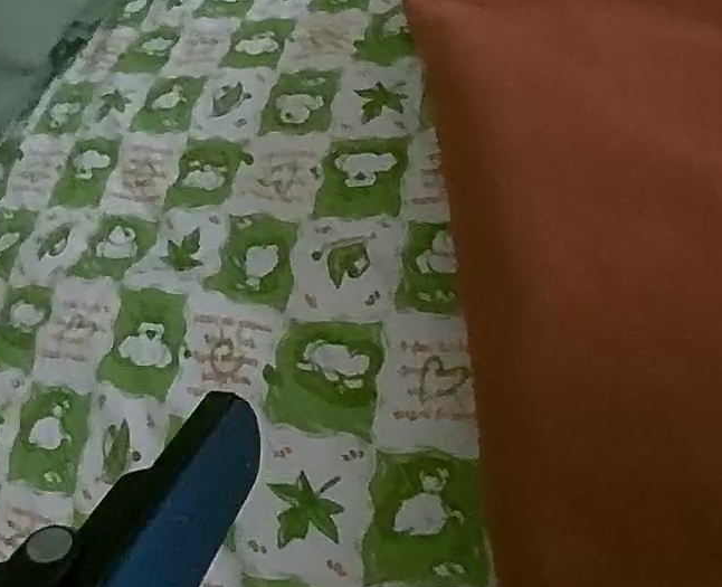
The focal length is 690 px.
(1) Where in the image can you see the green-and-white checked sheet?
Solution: x=273, y=257
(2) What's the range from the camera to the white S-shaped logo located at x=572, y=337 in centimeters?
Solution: Not in frame
